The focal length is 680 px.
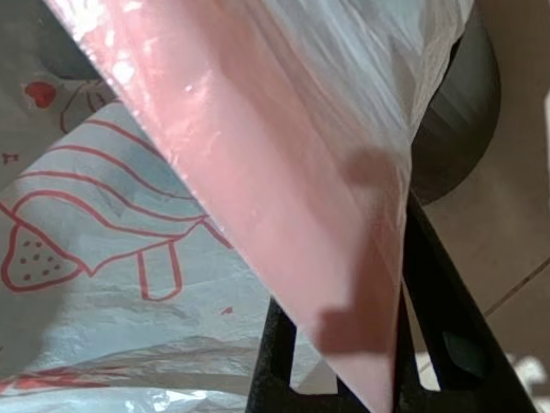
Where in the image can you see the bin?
(463, 104)

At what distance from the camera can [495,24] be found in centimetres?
56.1

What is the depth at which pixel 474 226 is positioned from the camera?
0.55 meters

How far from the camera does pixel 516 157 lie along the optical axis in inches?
21.41

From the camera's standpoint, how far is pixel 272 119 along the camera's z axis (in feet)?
0.24

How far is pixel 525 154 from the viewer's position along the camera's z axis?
54.1 centimetres

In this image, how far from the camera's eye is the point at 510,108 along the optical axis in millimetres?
550

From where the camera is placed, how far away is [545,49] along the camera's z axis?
1.774ft
